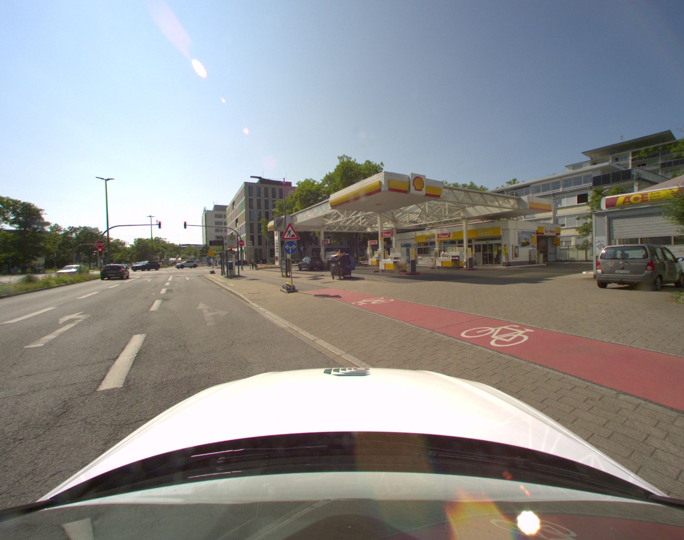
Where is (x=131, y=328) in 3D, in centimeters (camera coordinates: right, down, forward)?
(-496, 134, 665)

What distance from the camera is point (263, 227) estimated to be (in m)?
77.9

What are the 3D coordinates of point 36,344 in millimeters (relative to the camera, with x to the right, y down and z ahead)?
(-5829, 1400, 5401)

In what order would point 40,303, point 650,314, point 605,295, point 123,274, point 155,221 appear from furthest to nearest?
1. point 155,221
2. point 123,274
3. point 40,303
4. point 605,295
5. point 650,314

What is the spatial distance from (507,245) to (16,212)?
84.6 meters

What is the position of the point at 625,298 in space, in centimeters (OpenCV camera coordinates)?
(775, 77, 768)

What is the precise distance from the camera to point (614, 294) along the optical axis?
8.49m

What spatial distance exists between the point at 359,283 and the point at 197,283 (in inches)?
535

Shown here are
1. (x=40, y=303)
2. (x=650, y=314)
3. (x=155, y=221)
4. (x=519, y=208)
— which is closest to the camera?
(x=650, y=314)

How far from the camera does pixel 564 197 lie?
122 feet

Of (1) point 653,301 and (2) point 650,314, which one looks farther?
(1) point 653,301

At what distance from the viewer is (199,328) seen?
6513mm

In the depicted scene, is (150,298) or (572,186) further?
(572,186)

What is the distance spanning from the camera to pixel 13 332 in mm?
6359

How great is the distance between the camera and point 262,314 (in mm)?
8171

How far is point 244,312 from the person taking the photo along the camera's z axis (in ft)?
28.2

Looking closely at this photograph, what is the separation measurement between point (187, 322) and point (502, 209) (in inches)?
1039

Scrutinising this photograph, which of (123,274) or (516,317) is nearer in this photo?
(516,317)

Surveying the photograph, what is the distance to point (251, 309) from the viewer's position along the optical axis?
9.10 m

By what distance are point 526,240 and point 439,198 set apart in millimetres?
15249

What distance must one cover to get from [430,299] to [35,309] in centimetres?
1356

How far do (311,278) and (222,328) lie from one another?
12281mm

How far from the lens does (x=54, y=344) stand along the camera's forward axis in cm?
538
